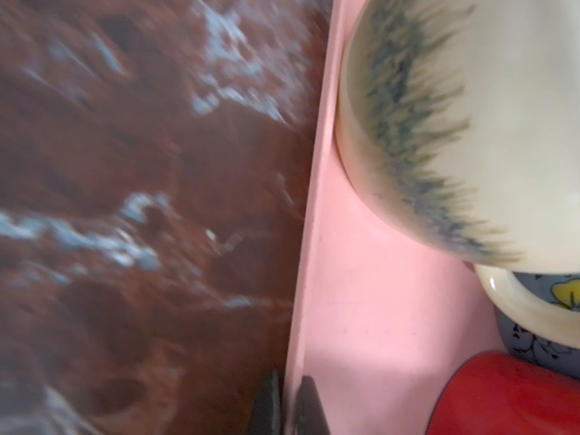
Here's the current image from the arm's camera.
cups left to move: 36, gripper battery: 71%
What depth would a depth sensor at the camera report for pixel (198, 298) (cm)? Leave out the unit.
9.0
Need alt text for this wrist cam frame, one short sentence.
Close-up of cups on a pink tray, beside a reddish-brown marbled surface.
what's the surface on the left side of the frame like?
It's a reddish-brown, marble-look surface with pale bluish-white veins.
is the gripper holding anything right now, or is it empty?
It looks to be at the tray's rim, with the rim running between its dark tips.
At what distance from the camera does the cream mug located at (513, 100) appear (cm)? Leave out the unit.
4.8
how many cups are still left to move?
36 cups
Let me know the depth of the tray located at (355, 305). Use cm. Leave out the unit.
10.4
